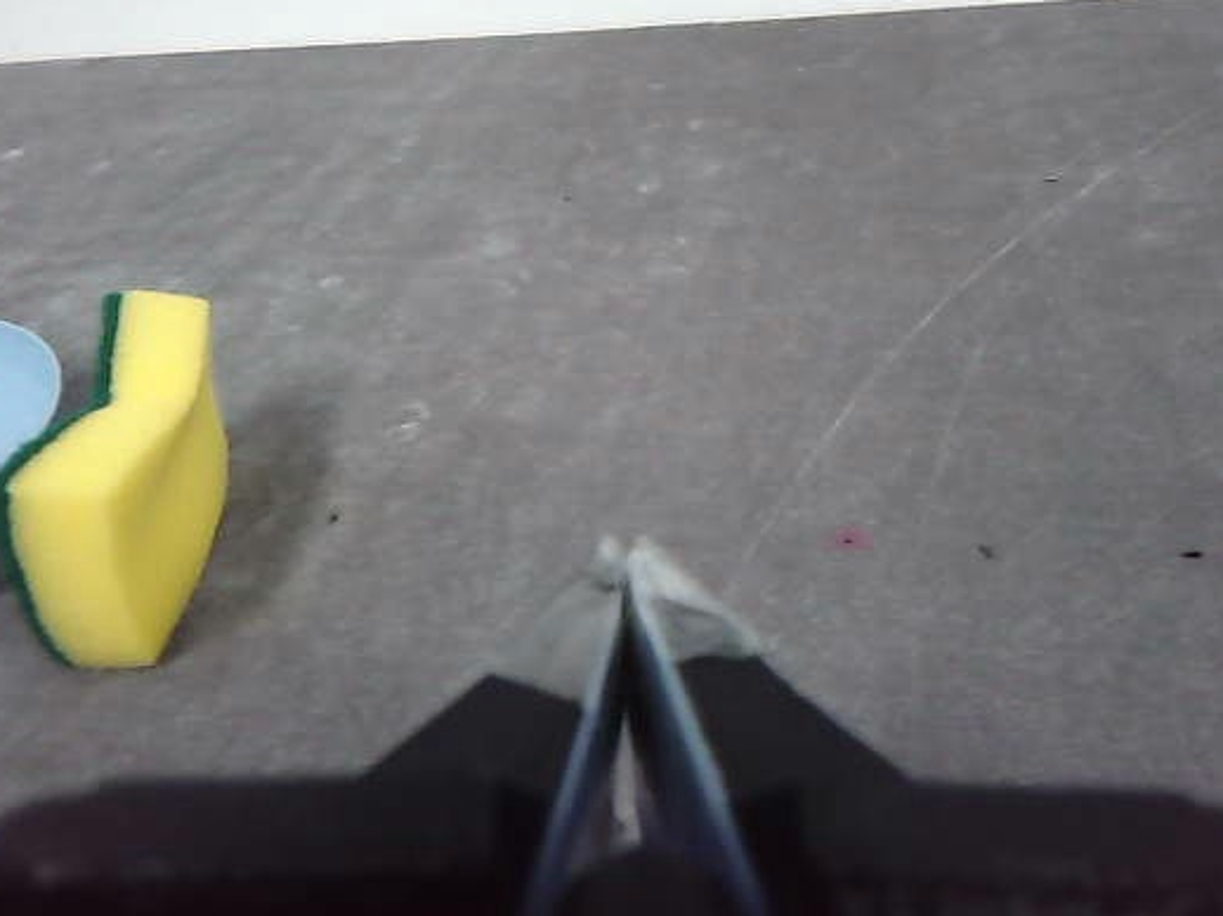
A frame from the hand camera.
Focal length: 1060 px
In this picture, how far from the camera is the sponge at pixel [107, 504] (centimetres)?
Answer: Roughly 26.0 centimetres.
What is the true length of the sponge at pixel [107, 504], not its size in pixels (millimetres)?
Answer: close to 109 millimetres
